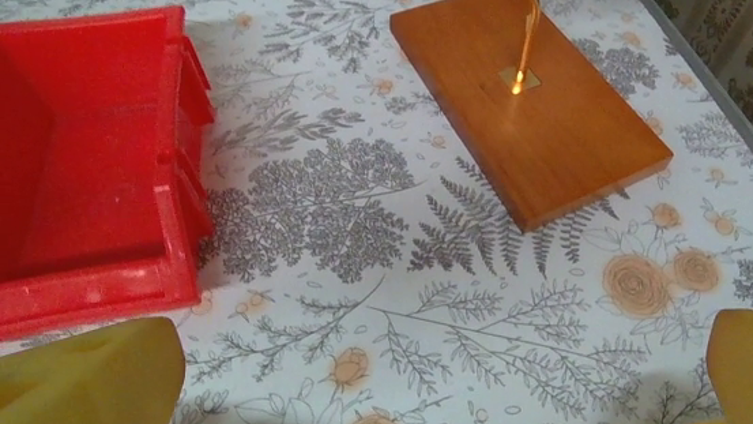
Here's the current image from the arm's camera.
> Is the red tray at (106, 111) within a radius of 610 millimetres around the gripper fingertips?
yes
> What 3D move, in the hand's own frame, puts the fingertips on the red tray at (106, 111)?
left by 234 millimetres; down by 68 millimetres; forward by 277 millimetres
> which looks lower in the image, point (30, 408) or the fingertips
point (30, 408)
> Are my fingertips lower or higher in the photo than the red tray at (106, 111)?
lower
